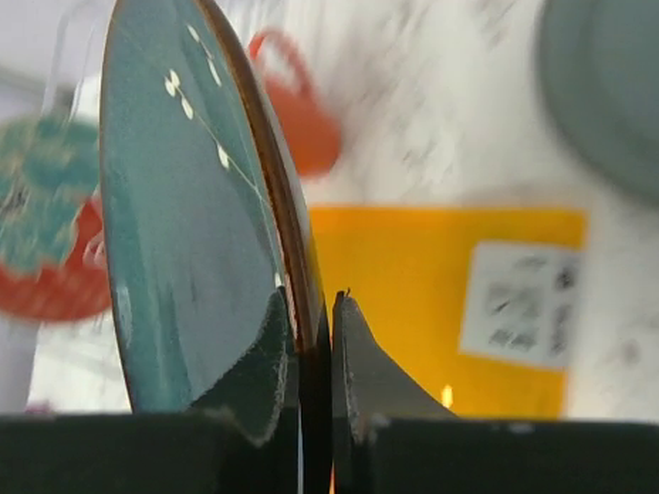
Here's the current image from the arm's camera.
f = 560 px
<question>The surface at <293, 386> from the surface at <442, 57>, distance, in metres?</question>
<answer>Looks like 0.381 m.</answer>
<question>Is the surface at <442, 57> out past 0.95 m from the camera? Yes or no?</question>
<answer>no</answer>
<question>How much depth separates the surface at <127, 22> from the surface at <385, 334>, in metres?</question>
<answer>It's 0.207 m deeper.</answer>
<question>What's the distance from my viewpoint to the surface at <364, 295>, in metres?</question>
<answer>The depth is 0.428 m.</answer>
